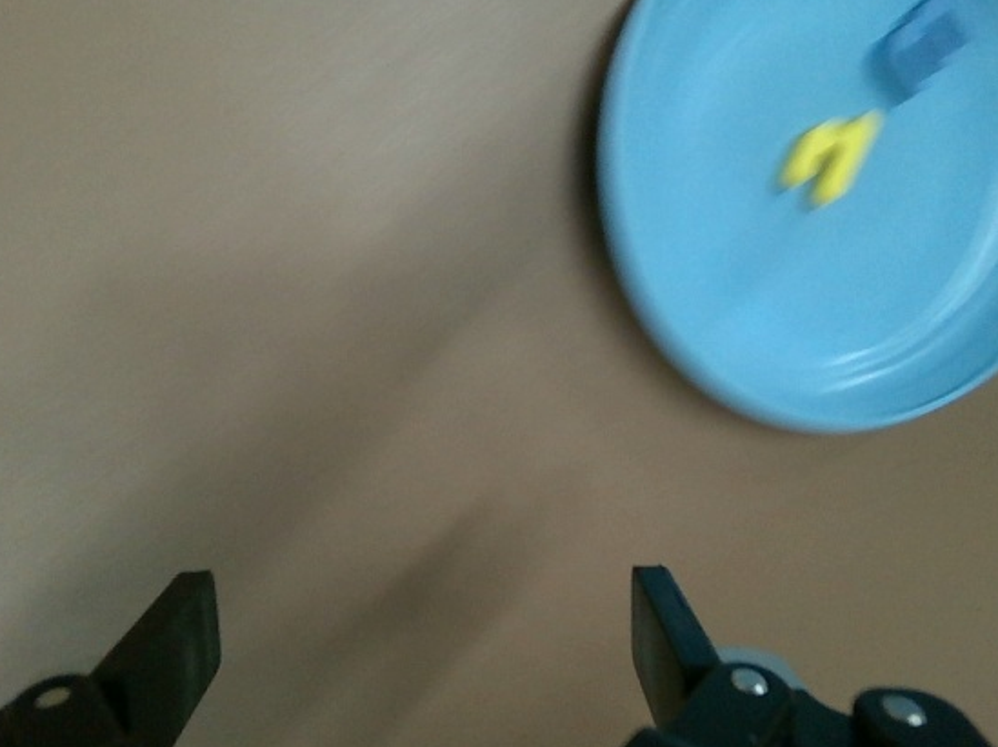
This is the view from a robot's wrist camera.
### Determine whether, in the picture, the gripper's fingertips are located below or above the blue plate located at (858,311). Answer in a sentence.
The gripper's fingertips appear below the blue plate located at (858,311) in the picture.

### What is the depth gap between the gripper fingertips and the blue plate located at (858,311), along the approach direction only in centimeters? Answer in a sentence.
Looking down the gripper's axis, the fingertips are behind the blue plate by 10.9cm.

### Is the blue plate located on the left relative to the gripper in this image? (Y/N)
N

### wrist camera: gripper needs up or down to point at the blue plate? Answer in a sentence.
In image space, the end effector points at the blue plate after moving up.

